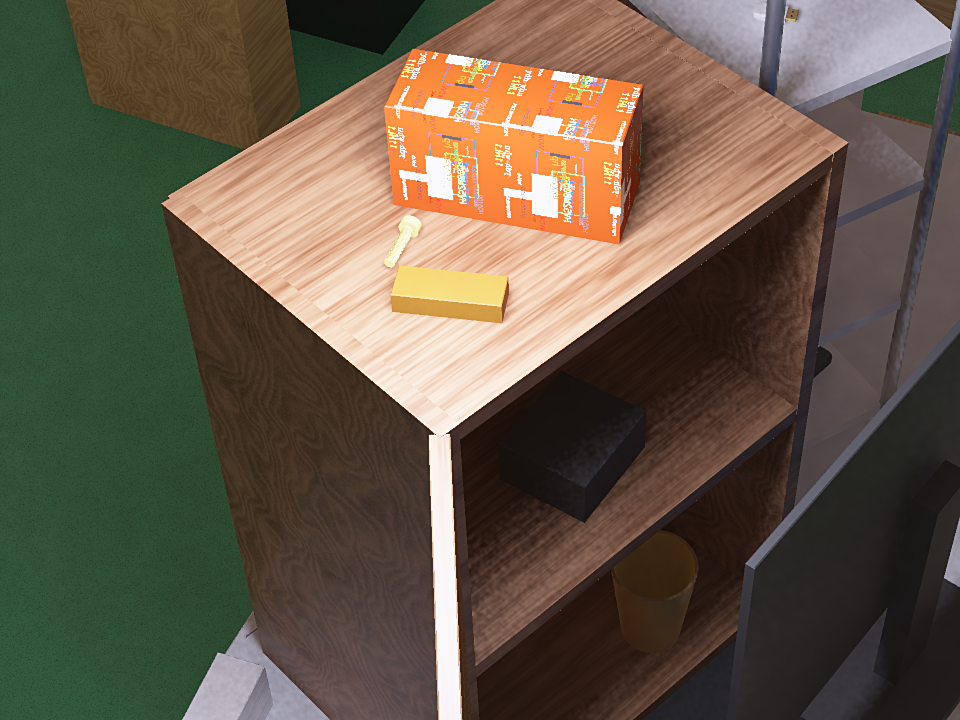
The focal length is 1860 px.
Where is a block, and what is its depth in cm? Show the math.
Position in the image: (450, 294)
Opposite edges: (392, 288), (506, 300)
Apparent span = √((506 - 392)² + (300 - 288)²) = 115 px
Actual span ≈ 8.0 cm
Distance from the camera = focal length × actual span / apparent span = 1860 × 8.0 / 115 = 129.4 cm
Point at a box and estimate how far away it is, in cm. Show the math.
Position in the image: (572, 445)
Opposite edges: (542, 500), (600, 389)
Apparent span = √((600 - 542)² + (500 - 389)²) = 125 px
Actual span ≈ 10.6 cm
Distance from the camera = focal length × actual span / apparent span = 1860 × 10.6 / 125 = 157.7 cm
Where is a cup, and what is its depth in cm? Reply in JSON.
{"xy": [655, 579], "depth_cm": 179.8}
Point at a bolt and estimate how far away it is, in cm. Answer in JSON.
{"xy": [407, 232], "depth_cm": 132.8}
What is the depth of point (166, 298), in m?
3.317
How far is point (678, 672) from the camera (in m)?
1.773
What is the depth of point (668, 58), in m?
1.462
